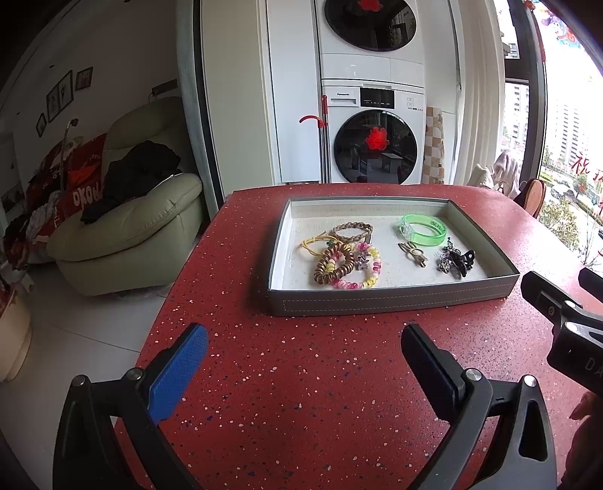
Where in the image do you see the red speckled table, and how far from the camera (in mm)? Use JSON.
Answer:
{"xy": [302, 396], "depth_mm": 157}

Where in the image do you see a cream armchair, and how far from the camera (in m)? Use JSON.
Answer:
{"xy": [124, 230], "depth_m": 0.729}

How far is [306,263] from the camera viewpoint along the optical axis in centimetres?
28.5

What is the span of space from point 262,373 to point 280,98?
1279 millimetres

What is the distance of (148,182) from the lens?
0.884 m

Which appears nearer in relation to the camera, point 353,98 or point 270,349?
point 270,349

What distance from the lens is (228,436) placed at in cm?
13.0

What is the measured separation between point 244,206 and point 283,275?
24.5cm

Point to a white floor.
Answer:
(83, 339)

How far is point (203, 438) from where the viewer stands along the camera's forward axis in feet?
0.411

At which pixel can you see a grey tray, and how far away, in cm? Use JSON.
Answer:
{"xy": [392, 300], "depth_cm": 20.2}

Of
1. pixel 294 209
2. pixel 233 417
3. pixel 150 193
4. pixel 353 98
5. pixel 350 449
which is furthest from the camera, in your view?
pixel 353 98

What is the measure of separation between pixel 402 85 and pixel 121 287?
70.29 inches

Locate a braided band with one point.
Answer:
(352, 230)

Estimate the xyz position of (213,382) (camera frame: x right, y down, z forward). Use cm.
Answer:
(-7.7, 10.6, 16.8)

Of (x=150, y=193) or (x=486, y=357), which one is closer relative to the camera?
(x=486, y=357)

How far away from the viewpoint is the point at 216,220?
41.2 centimetres

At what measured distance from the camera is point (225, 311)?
0.235 meters

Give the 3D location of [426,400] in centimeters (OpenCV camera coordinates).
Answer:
(9.5, 11.1, 13.9)

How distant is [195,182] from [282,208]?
744mm

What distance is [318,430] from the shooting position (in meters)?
0.133

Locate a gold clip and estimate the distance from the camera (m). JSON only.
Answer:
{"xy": [413, 253], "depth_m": 0.280}

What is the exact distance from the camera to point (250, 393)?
0.525ft
